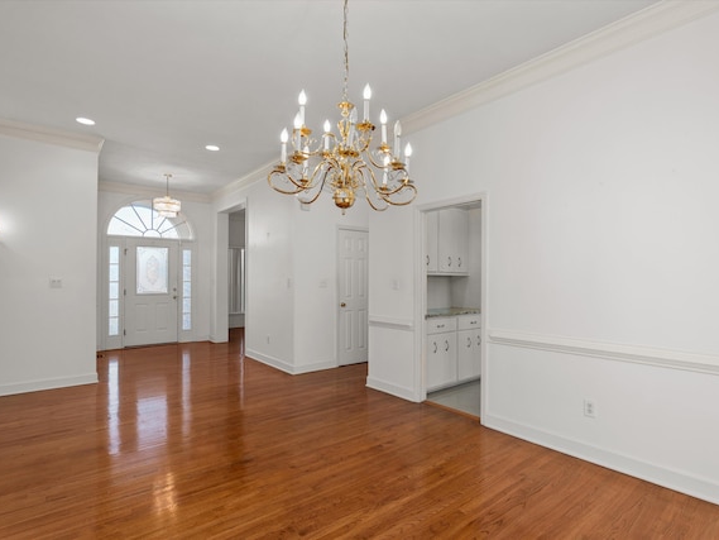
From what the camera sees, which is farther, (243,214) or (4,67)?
(243,214)

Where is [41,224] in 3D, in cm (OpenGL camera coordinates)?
(-384, 55, -489)

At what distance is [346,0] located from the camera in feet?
8.15

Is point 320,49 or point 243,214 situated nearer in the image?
point 320,49

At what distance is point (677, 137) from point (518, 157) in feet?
3.59

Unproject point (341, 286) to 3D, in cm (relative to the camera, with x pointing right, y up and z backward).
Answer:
(-27, -26, -616)

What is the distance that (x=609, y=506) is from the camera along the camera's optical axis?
2.29m

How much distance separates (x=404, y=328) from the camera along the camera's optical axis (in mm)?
4379

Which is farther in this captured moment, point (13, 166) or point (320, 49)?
point (13, 166)

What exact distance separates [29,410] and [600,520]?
5126 millimetres

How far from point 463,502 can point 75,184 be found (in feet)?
18.4

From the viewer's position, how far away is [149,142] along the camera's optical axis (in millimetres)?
5266

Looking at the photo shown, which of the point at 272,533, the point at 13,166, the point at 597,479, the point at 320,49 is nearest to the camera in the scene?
the point at 272,533

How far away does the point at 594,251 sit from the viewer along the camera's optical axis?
9.38 ft

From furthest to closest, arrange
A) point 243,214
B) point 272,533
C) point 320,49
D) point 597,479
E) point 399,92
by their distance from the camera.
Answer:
1. point 243,214
2. point 399,92
3. point 320,49
4. point 597,479
5. point 272,533

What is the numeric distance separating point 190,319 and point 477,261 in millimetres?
6078

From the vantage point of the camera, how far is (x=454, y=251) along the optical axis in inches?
202

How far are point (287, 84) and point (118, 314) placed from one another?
617 cm

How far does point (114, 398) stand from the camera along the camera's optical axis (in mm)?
4539

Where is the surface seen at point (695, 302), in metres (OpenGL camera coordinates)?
(2.08, -0.20, -2.39)

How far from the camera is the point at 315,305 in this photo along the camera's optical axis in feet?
19.3

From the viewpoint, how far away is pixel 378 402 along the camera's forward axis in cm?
426

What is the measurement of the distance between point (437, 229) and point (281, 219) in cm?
242
